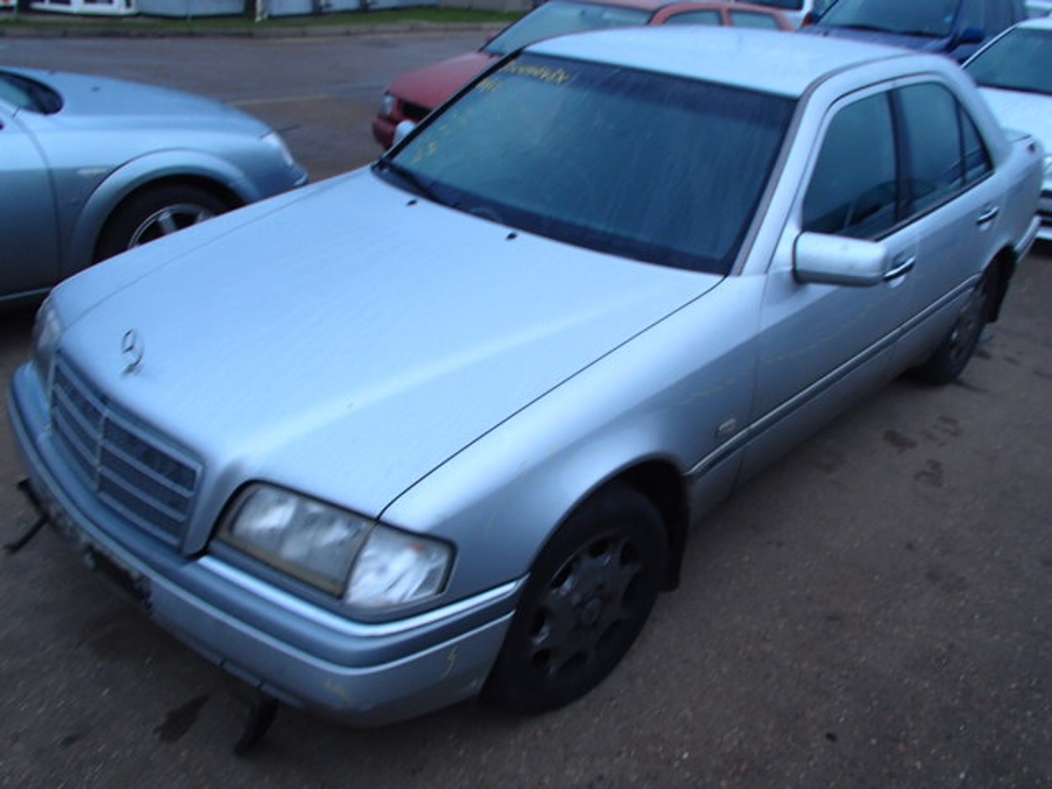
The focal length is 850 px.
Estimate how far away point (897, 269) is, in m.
2.73
